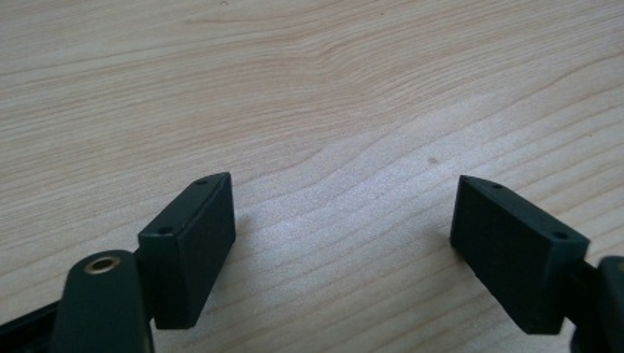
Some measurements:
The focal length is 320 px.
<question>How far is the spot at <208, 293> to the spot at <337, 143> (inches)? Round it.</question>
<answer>3 in</answer>
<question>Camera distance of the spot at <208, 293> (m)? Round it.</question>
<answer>0.08 m</answer>
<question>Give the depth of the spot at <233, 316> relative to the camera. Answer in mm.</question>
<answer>100 mm</answer>
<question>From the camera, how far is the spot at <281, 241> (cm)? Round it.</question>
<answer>11 cm</answer>
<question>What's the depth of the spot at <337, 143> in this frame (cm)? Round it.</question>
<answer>13 cm</answer>
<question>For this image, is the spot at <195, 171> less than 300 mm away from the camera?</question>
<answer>Yes</answer>
